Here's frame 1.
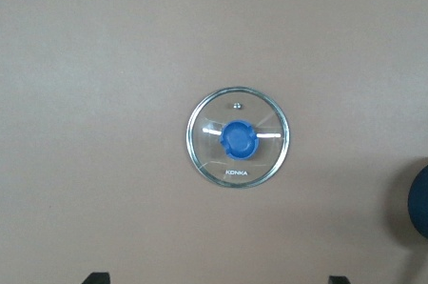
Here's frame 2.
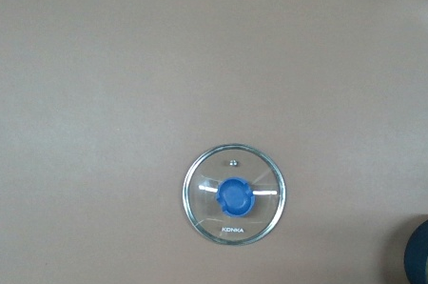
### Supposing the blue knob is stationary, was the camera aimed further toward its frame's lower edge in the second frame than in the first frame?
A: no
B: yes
A

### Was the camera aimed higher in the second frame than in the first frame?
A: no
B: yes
B

